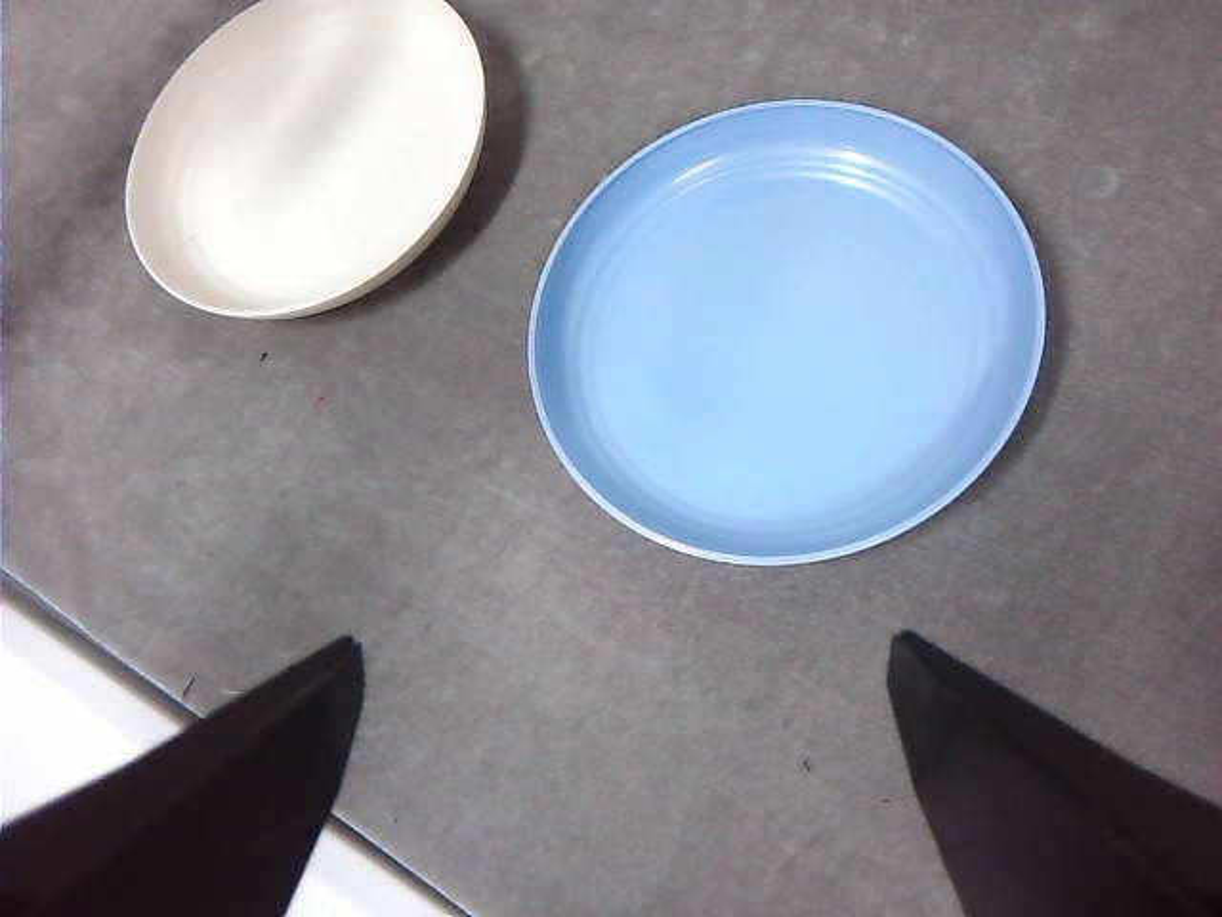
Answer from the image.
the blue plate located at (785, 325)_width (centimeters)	20
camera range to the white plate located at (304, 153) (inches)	18
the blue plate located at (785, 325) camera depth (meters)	0.36
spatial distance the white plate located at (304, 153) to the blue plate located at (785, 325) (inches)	11
